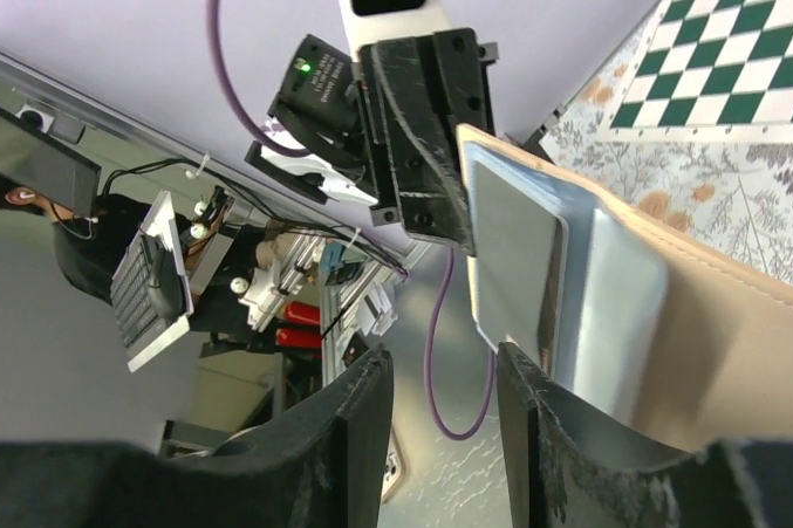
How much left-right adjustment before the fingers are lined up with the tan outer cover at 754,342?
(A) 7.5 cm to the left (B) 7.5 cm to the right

(B)

